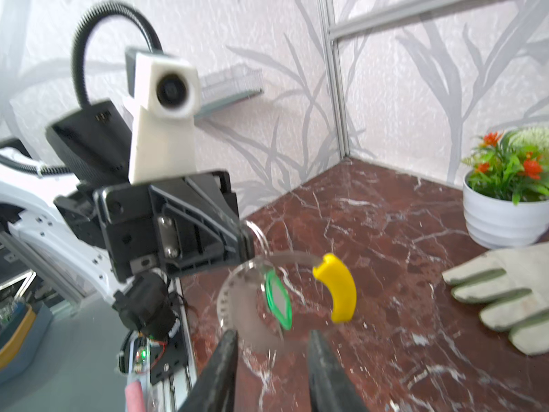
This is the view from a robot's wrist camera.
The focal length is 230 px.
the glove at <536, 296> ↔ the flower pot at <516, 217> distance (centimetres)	11.0
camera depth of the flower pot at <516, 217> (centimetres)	37.5
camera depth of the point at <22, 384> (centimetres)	49.9
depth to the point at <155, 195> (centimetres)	14.9
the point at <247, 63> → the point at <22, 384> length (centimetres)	92.7
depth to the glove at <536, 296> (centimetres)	34.6
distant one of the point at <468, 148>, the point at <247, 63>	point at <247, 63>
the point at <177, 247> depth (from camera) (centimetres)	15.9
